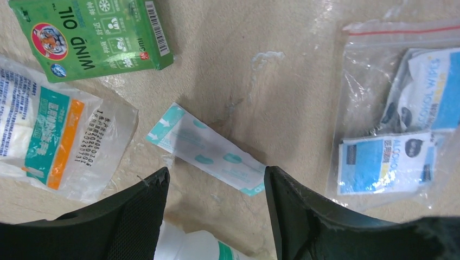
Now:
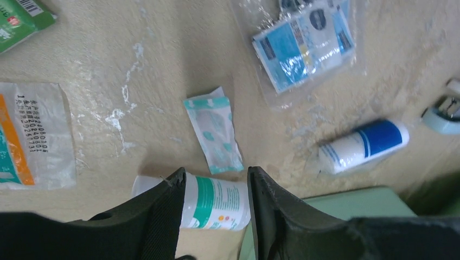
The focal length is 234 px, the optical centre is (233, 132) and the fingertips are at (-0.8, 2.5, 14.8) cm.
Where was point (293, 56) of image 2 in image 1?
[372, 169]
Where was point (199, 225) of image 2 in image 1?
out of view
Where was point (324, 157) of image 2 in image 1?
out of view
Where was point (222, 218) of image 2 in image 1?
out of view
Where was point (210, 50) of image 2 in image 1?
[294, 133]
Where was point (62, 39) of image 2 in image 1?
[166, 75]
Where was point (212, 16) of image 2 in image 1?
[313, 106]
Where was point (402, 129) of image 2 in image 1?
out of view
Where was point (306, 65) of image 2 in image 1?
[379, 181]
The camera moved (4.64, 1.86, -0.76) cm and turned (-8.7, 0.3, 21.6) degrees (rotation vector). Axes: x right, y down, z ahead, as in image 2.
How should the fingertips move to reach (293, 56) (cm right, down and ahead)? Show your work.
Same point in image 1: (372, 169)
Lens distortion: small
Without the rotation = (372, 169) rotated by (8.7, -0.3, -21.6) degrees = (368, 81)
Parallax in x = 368 − 293 = 75 px
Pixels from centre = 368 − 233 = 135 px
Depth = (focal length × move right − pixels from centre × move ahead) ÷ parallax = (234 × 4.64 − 135 × (-0.76)) ÷ 75 = (1085.76 − (-102.6)) ÷ 75 = 1188.36 ÷ 75 = 15.8 cm
Right of the camera = (x − centre x) × depth ÷ focal length = (293 − 233) × 15.8 ÷ 234 = 4.1 cm
Down from the camera = (y − centre y) × depth ÷ focal length = (56 − 132) × 15.8 ÷ 234 = -5.1 cm
From the fingertips = (right, down, depth) − fingertips = (4.1, -5.1, 15.8) − (-0.8, 2.5, 14.8) = (4.9, -7.6, 1.0) cm
Would closing now pinch that exact spot? no
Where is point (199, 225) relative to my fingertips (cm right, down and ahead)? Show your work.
Same point in image 1: out of view, so can't triangulate
Estimated depth ≈ 19.0 cm
Right of the camera = (x − centre x) × depth ÷ focal length = (199 − 233) × 19.0 ÷ 234 = -2.8 cm
Down from the camera = (y − centre y) × depth ÷ focal length = (225 − 132) × 19.0 ÷ 234 = 7.6 cm
From the fingertips = (right, down, depth) − fingertips = (-2.8, 7.6, 19.0) − (-0.8, 2.5, 14.8) = (-2.0, 5.1, 4.2) cm
Would closing now pinch that exact spot? no
